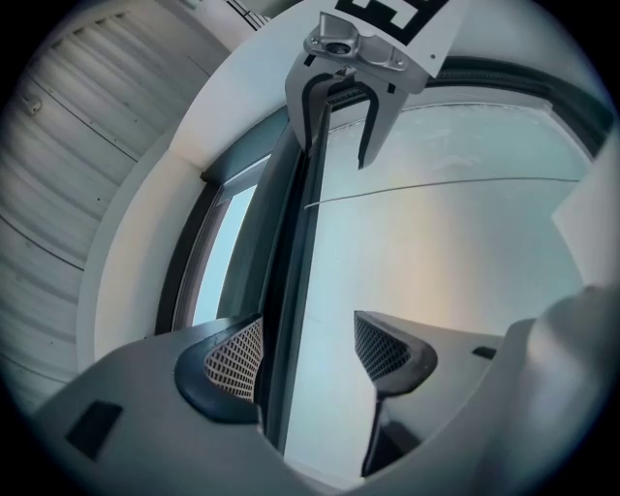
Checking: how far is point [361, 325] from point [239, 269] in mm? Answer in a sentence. Point [239, 269] lies at a distance from point [361, 325] of about 120 mm.
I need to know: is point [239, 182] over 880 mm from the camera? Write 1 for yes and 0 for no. 0
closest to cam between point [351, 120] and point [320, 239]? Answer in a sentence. In the depth comparison of point [351, 120] and point [320, 239], the closer one is point [320, 239].
